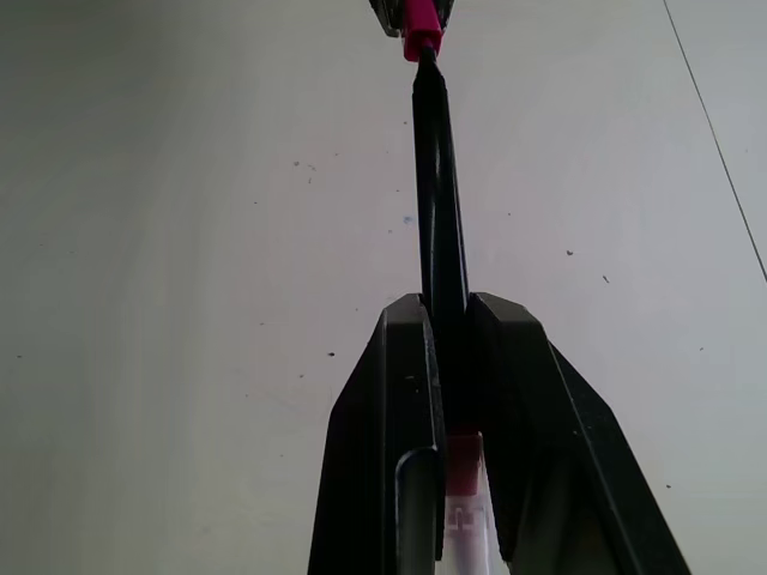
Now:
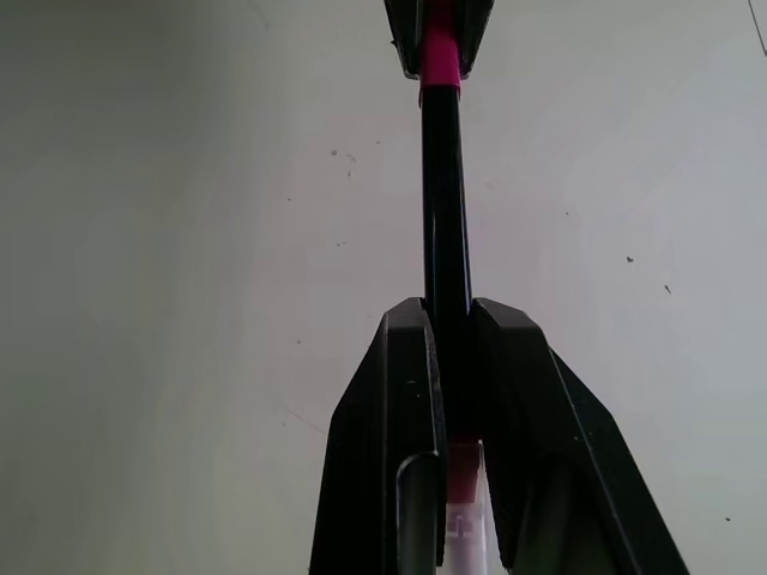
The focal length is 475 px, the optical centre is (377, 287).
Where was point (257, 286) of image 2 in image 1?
[211, 274]
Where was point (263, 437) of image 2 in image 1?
[214, 407]
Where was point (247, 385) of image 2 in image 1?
[200, 360]
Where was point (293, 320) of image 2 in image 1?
[244, 303]
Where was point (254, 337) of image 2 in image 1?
[208, 318]
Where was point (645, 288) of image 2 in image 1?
[578, 274]
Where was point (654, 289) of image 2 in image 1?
[587, 275]
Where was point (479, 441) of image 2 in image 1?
on the gripper
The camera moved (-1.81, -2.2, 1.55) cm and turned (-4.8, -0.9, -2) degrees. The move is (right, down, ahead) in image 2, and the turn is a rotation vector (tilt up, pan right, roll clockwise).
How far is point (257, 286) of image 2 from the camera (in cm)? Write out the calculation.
In image 1: (211, 274)
Lens distortion: small
Corrected for the turn = (211, 274) rotated by (4.8, 0.9, 2) degrees = (220, 228)
Disparity in y = 228 - 286 = -58 px
Pixels from centre = 228 - 287 = -59 px
Depth = (focal length * move down - pixels from centre * move ahead) / disparity = (475 * (-2.2) - (-59) * 1.55) / (-58) = (-1045 - (-91.45)) / (-58) = -953.55 / (-58) = 16.4 cm
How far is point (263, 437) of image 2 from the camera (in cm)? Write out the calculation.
In image 1: (214, 407)
Lens distortion: small
Corrected for the turn = (214, 407) rotated by (4.8, 0.9, 2) degrees = (222, 359)
Disparity in y = 359 - 437 = -78 px
Pixels from centre = 359 - 287 = 72 px
Depth = (focal length * move down - pixels from centre * move ahead) / disparity = (475 * (-2.2) - 72 * 1.55) / (-78) = (-1045 - 111.6) / (-78) = -1156.6 / (-78) = 14.8 cm
